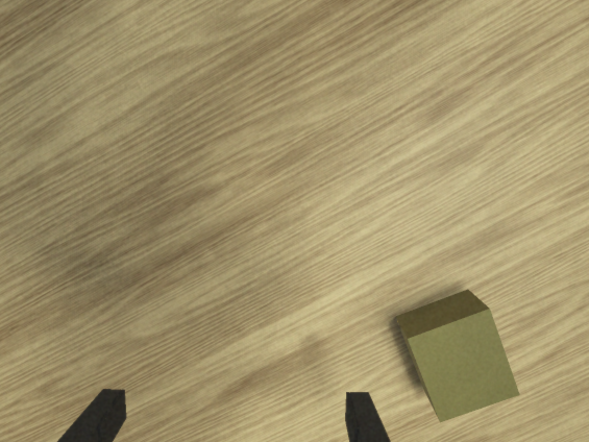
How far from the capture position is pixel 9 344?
0.242 m

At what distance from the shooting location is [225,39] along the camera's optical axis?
21.3 cm

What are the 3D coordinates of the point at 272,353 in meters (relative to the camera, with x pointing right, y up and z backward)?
(-0.012, -0.071, -0.241)

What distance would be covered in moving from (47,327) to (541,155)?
0.875ft

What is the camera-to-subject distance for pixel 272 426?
0.817 feet

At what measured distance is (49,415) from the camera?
0.817 feet

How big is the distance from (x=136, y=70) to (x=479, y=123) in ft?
0.542

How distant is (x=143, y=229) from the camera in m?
0.230

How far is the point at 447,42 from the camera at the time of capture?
0.698 ft

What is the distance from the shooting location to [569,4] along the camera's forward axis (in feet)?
0.688

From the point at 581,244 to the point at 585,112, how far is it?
0.065m

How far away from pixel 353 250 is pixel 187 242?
8.5cm

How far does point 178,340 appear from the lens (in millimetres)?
240

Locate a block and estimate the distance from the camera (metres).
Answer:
(458,354), 0.212 metres

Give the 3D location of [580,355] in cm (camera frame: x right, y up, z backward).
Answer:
(15.0, -7.1, -24.0)
